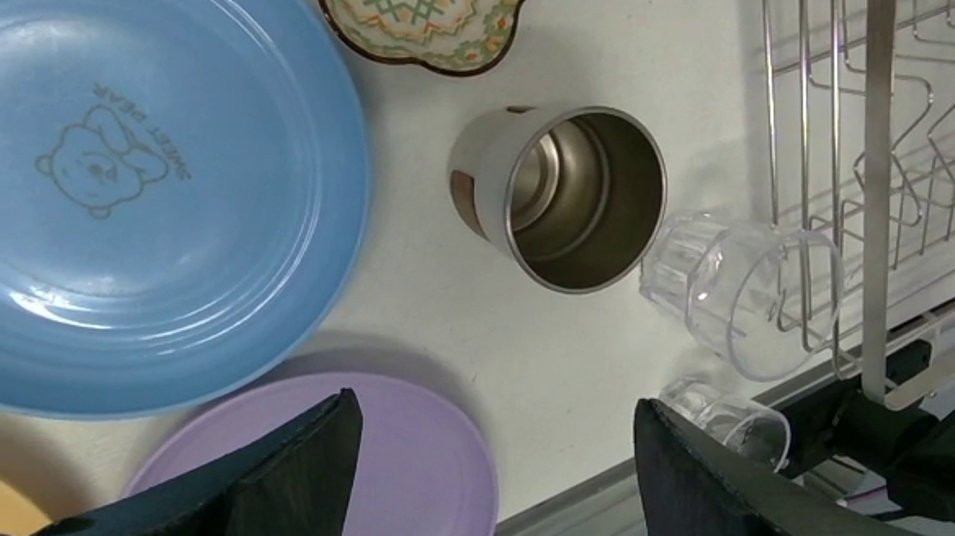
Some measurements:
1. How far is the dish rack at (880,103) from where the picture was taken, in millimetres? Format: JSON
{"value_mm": 284}
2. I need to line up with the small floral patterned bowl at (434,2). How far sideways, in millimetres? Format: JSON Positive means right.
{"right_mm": -35}
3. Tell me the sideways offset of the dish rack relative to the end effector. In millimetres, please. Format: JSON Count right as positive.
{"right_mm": 165}
